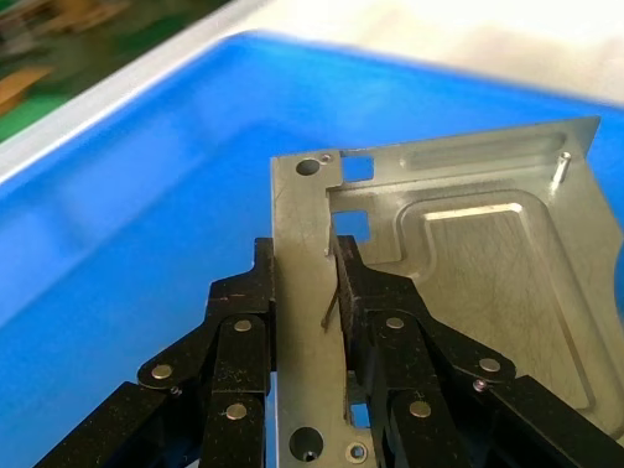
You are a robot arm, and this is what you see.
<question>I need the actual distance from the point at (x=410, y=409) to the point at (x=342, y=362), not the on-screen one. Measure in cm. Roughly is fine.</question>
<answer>About 5 cm apart.</answer>
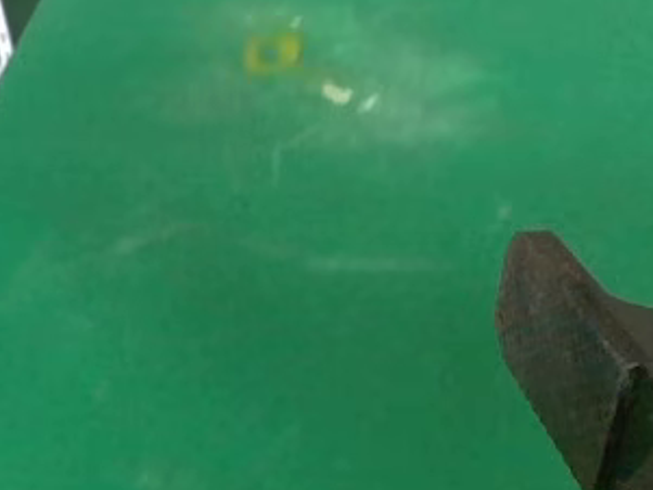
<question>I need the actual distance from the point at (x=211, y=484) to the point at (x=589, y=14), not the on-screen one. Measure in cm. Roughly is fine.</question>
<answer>About 37 cm apart.</answer>
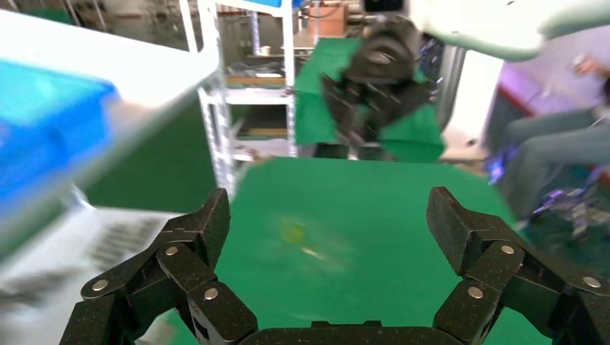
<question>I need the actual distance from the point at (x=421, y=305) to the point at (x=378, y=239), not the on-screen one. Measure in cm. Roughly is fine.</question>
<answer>About 15 cm apart.</answer>
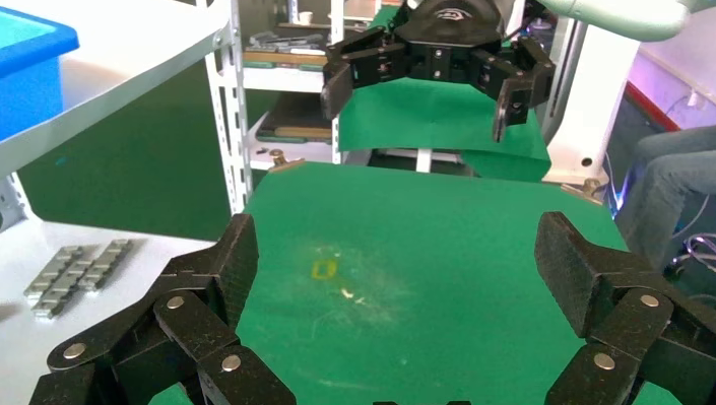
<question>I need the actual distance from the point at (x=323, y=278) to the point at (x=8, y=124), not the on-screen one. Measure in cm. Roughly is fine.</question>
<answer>About 36 cm apart.</answer>
